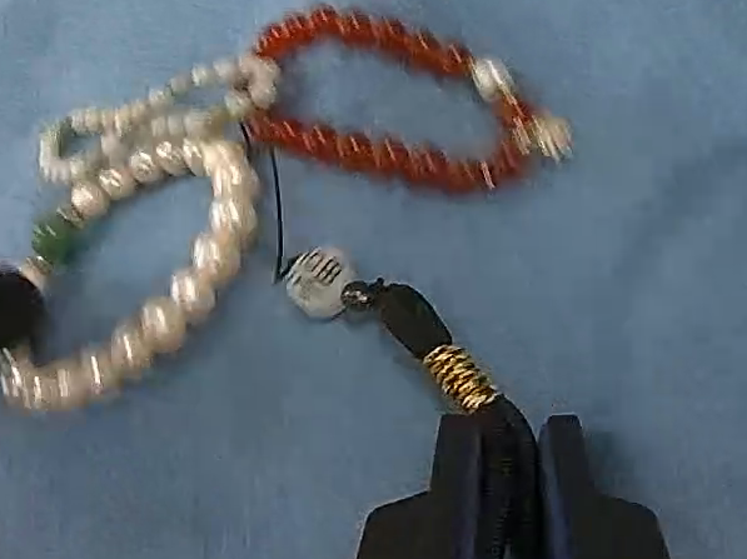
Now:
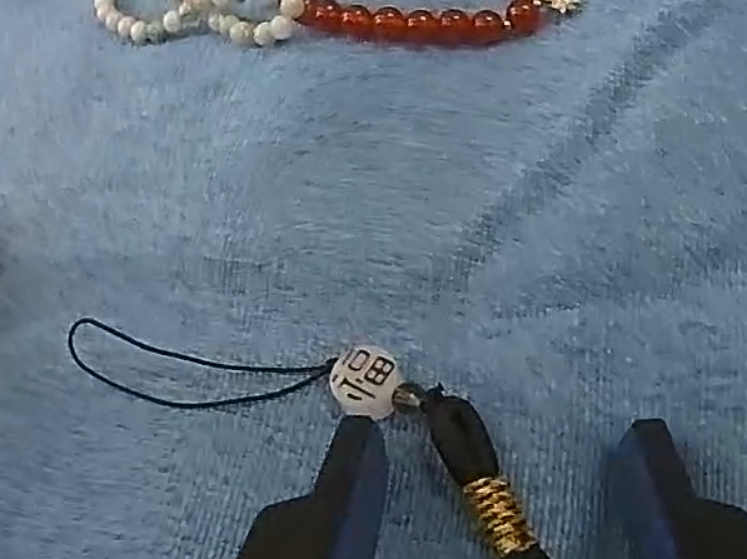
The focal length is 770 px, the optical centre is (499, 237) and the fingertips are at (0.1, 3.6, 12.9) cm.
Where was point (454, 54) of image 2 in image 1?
[436, 212]
